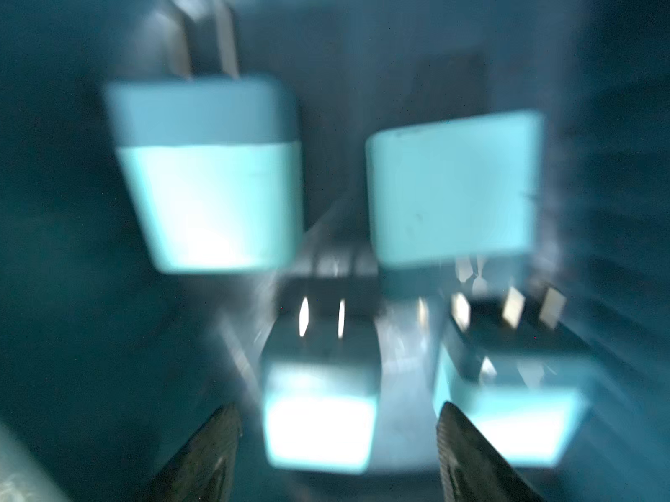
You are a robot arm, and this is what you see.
Q1. camera to pixel (271, 352) distance pls
In millimeters, please. Just the number.
A1. 98

Q2. please estimate depth for pixel (396, 228)
In millimeters, please. Just the number.
A2. 78

Q3. Between pixel (630, 386) and pixel (77, 392), which is further from where the shot was taken?
A3. pixel (630, 386)

